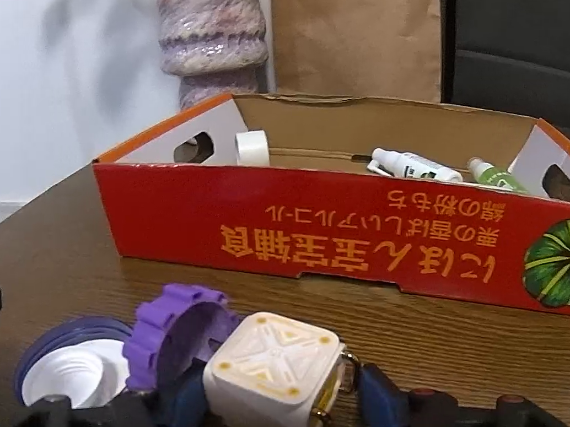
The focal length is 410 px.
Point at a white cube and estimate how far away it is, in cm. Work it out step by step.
Pixel: (278, 379)
Opposite edges: (214, 353), (334, 402)
Size in the image = √((334 − 214)² + (402 − 353)²) = 130 px
True size ≈ 4.4 cm
Distance = focal length × true size ÷ size in the image = 410 × 4.4 ÷ 130 = 13.9 cm
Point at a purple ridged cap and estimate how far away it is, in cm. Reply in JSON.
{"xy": [173, 341], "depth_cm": 13.7}
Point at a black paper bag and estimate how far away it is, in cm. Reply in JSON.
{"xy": [554, 10], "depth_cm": 28.6}
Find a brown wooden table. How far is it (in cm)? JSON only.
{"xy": [532, 374], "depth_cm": 17.1}
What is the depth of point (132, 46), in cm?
54.7
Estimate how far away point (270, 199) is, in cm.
21.3
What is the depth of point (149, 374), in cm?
12.6
